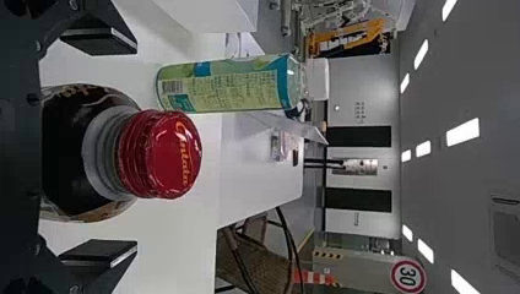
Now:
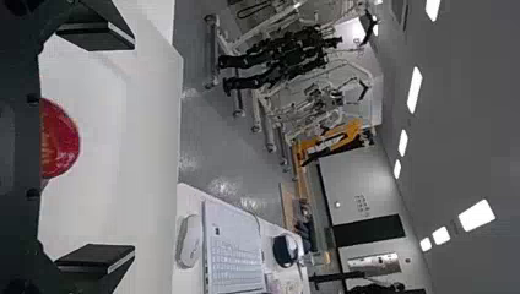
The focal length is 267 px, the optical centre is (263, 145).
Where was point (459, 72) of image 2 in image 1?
out of view
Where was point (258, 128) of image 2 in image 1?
[276, 4]
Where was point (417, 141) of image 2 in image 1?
[436, 55]
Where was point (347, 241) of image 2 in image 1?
[337, 143]
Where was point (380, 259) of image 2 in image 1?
[362, 162]
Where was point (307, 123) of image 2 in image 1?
[328, 11]
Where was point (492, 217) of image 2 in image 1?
[476, 134]
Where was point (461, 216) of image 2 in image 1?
[449, 132]
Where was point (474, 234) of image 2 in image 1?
[453, 150]
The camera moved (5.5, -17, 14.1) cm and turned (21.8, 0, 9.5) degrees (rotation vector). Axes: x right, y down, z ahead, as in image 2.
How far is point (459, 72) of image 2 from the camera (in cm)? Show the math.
Same point in image 1: out of view, so can't triangulate
Depth ≈ 328.5 cm
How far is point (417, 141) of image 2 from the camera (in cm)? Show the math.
Same point in image 1: (436, 55)
Lens distortion: small
With the camera's turn undone = (436, 55) rotated by (-21.8, 0, -9.5) degrees = (416, 134)
Parallax in y = 134 - 141 = -7 px, too small to triangulate
Depth ≈ 520.2 cm
